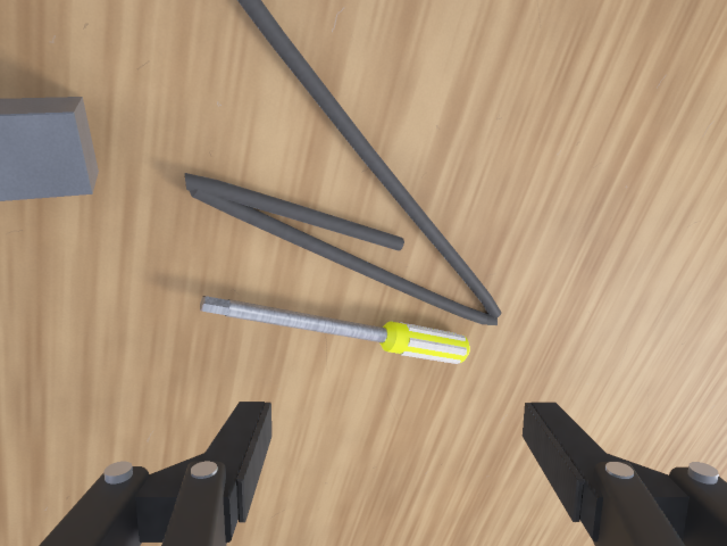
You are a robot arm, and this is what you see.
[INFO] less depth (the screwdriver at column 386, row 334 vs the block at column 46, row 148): block
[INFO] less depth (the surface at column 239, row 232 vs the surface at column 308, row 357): surface at column 239, row 232
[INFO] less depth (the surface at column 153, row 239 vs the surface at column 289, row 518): surface at column 153, row 239
